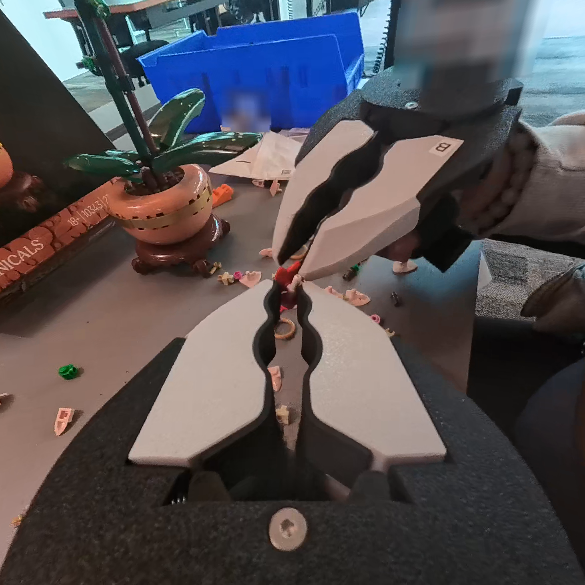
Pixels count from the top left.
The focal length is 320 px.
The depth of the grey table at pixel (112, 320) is 25.6 centimetres.
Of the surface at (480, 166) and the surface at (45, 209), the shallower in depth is the surface at (480, 166).
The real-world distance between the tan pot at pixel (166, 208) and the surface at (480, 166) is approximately 19.7 centimetres.
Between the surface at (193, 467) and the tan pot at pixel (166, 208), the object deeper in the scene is the tan pot at pixel (166, 208).
